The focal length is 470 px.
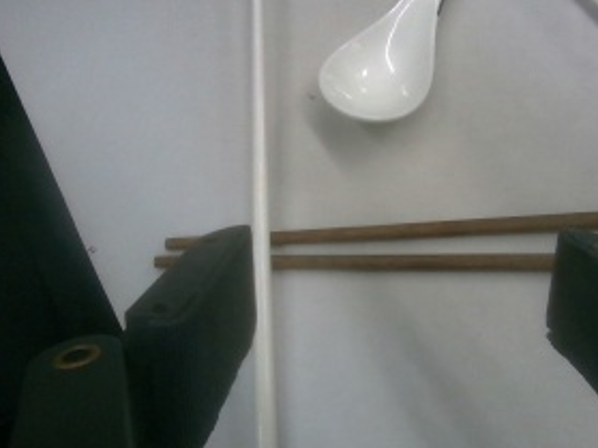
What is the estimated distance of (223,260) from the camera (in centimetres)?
8.5

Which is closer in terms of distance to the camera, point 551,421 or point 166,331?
point 166,331

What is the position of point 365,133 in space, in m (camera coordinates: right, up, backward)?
(0.028, 0.037, -0.192)

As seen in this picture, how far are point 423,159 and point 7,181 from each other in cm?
18.5

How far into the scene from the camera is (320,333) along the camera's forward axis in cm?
17.0

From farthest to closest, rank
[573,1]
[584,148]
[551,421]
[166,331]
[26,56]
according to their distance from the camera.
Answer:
[26,56]
[573,1]
[584,148]
[551,421]
[166,331]

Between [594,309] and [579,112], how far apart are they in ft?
0.451

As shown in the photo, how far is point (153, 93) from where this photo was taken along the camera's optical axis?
0.211 metres

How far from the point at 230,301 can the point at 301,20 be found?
0.168 m

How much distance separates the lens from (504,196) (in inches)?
6.92

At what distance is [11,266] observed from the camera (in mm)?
213

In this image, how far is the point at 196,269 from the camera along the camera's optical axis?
0.082m

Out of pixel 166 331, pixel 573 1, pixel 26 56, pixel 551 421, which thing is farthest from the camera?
pixel 26 56

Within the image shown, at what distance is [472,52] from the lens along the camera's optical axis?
197 millimetres

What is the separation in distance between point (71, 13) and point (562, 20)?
22.6 cm

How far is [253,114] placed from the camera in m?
0.201

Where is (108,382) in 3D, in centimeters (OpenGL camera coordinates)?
(-2.4, -2.0, -6.2)

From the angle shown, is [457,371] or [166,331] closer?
[166,331]

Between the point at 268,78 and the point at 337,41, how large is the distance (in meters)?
0.035

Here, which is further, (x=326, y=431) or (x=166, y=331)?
(x=326, y=431)

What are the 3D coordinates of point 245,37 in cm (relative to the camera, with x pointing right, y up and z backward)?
(-2.3, 8.4, -21.4)

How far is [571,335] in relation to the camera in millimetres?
85

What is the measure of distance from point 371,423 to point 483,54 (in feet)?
0.520
